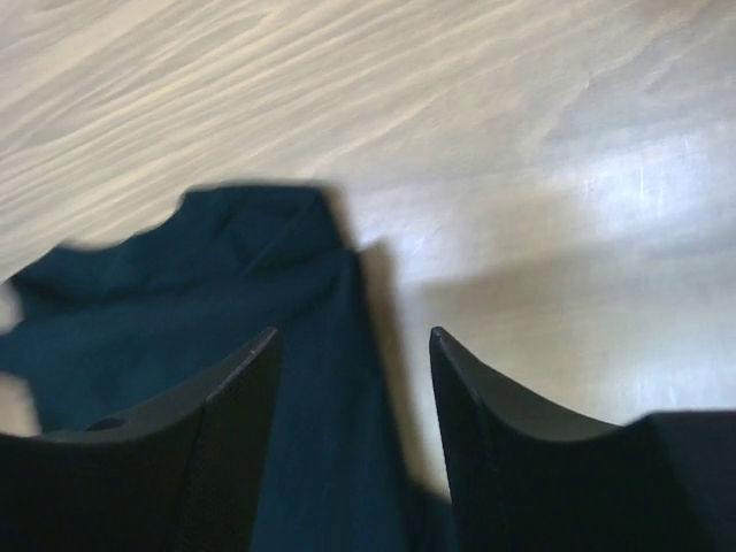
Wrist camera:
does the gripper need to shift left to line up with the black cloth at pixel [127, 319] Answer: Yep
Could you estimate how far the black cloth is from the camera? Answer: 0.270 meters
